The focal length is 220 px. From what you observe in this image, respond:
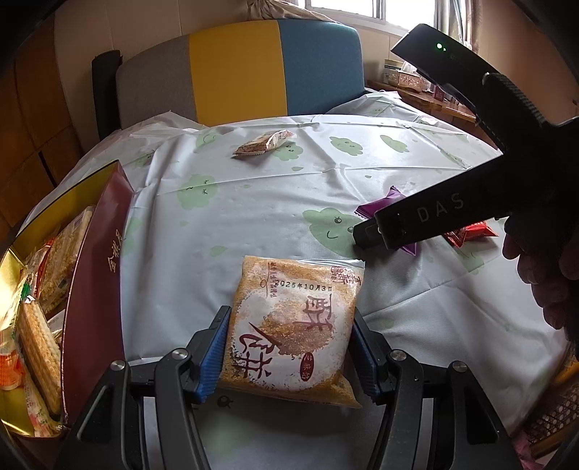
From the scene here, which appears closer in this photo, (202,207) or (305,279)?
(305,279)

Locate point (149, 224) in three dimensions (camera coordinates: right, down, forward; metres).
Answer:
(-0.132, -0.027, 0.185)

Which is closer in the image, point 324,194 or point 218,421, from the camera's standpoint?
point 218,421

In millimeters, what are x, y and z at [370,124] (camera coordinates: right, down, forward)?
(164, -251, 364)

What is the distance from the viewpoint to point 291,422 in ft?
0.277

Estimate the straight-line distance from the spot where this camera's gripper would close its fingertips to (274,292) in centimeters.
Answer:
2.6

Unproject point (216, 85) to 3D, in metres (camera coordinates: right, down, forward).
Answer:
(-0.281, -0.664, 0.669)

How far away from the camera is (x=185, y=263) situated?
15.0 centimetres

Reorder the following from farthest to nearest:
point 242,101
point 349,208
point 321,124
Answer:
1. point 242,101
2. point 321,124
3. point 349,208

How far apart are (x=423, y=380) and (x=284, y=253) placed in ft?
0.392

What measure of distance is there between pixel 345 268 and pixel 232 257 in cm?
7.8

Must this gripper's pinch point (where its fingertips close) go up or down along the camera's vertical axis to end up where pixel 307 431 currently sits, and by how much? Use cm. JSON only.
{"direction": "down", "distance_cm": 5.2}

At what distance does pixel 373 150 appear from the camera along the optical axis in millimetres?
285

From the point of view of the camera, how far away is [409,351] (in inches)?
4.15

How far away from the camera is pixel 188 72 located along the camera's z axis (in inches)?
23.85

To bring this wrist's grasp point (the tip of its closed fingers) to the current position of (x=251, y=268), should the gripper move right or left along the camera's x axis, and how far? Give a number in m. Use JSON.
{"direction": "left", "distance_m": 0.020}

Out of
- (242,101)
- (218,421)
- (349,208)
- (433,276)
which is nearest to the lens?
(218,421)

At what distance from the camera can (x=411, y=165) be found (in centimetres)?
25.9

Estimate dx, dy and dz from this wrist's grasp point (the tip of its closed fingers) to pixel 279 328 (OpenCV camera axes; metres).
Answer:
(-0.003, -0.001, -0.034)

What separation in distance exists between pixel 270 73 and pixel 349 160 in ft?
2.448

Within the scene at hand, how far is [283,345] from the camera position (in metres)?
0.091

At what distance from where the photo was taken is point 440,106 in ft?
2.086

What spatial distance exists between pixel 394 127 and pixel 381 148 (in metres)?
0.147

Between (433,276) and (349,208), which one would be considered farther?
(349,208)

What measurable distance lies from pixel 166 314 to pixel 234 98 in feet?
2.953

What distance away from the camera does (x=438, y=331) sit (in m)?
0.110

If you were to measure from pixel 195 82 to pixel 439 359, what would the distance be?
1.030 meters
